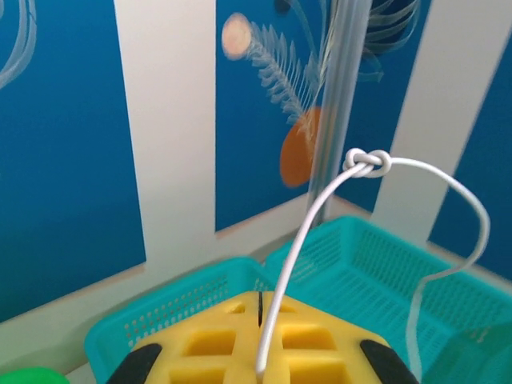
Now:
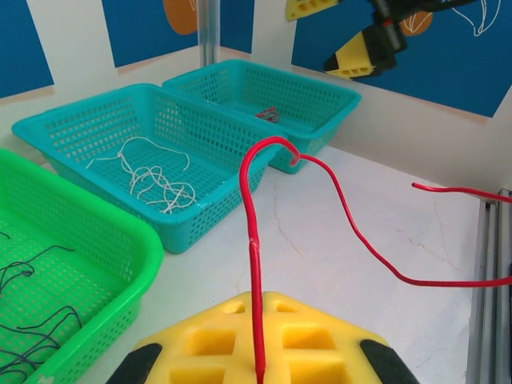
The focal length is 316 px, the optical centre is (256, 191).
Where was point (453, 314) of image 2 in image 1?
out of view
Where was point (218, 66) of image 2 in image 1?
[330, 226]
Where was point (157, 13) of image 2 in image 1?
[271, 170]
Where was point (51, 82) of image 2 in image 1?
[143, 259]
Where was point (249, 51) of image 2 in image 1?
[370, 210]
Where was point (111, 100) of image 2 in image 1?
[204, 282]
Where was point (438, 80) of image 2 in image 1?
out of view
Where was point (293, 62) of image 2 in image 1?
[431, 239]
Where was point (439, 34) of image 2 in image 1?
out of view
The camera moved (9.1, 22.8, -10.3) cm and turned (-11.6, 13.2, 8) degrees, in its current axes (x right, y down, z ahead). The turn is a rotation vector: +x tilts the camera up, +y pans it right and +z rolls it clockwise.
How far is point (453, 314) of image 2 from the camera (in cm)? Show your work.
Same point in image 1: out of view, so can't triangulate
Estimated depth: about 38.7 cm
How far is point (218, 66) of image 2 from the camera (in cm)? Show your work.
Same point in image 1: (330, 226)
Lens distortion: small
Without the rotation = (330, 226) rotated by (11.6, -13.2, -8) degrees = (255, 156)
Disparity in y = 156 - 66 = 90 px
Pixels from centre = 156 - 191 = -35 px
Depth = (focal length * move down - pixels from centre * move ahead) / disparity = (316 * 22.8 - (-35) * (-10.3)) / 90 = (7204.8 - 360.5) / 90 = 6844.3 / 90 = 76.0 cm
